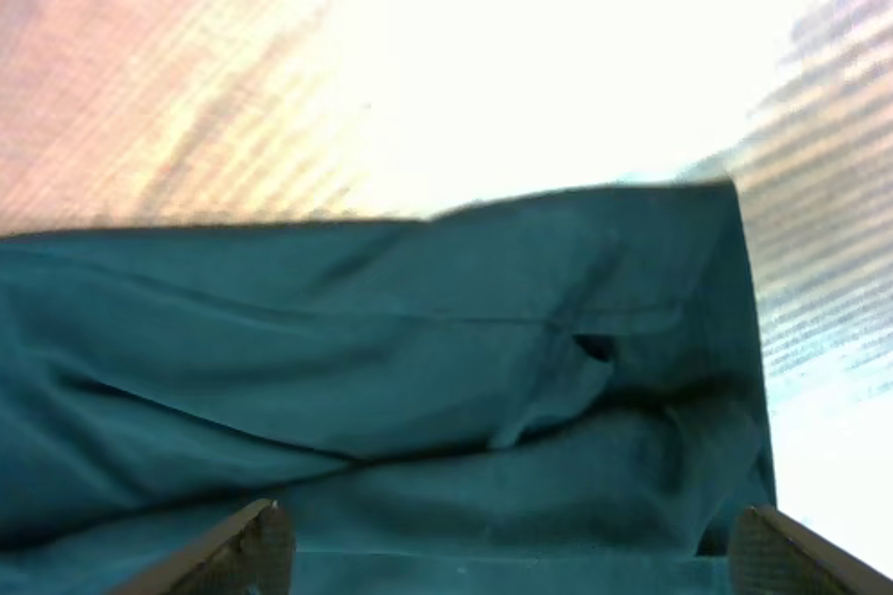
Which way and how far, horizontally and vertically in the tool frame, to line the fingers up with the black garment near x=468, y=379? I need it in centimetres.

Left by 1.9 centimetres and down by 6.4 centimetres.

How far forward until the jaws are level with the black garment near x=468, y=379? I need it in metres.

About 0.159 metres.

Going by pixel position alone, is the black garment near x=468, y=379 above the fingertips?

Yes.

